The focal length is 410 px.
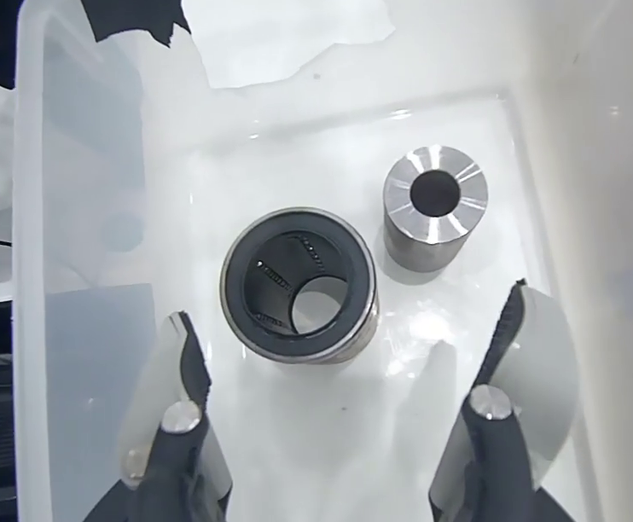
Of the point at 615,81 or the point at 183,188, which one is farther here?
the point at 183,188

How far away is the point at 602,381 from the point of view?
148 millimetres

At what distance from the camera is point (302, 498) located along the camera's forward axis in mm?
179

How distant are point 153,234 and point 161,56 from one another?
8.1cm

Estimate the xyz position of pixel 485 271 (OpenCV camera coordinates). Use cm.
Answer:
(8.0, 0.4, 18.7)

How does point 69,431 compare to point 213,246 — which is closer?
point 69,431

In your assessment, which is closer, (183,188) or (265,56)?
(265,56)

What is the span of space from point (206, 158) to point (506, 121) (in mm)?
157

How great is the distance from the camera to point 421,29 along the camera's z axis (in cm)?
16.9

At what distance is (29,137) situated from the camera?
0.130 metres

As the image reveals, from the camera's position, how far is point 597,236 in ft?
0.473

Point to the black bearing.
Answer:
(294, 290)

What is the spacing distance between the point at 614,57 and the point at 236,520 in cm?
23.7

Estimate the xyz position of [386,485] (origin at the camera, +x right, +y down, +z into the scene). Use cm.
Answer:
(3.1, 10.2, 17.3)

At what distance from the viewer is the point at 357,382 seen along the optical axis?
187 mm

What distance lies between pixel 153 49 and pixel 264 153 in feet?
0.231

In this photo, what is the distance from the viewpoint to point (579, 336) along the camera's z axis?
16.4 centimetres

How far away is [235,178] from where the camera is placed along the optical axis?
0.733ft
